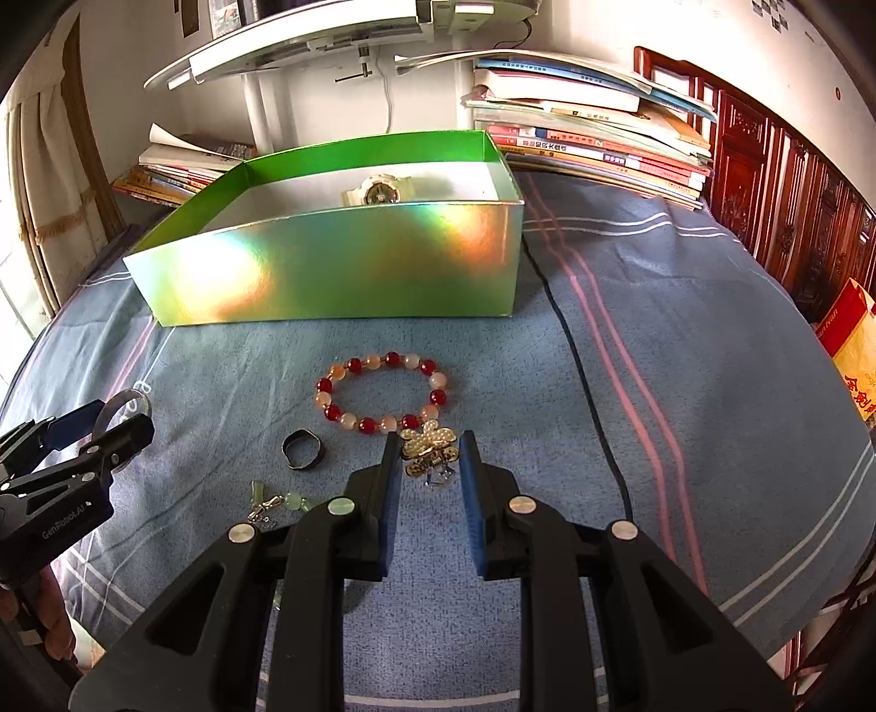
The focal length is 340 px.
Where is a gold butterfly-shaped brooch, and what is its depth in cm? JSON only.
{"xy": [430, 448], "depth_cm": 12.5}
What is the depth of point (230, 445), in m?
0.15
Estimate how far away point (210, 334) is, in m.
0.21
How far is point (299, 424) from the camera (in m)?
0.16
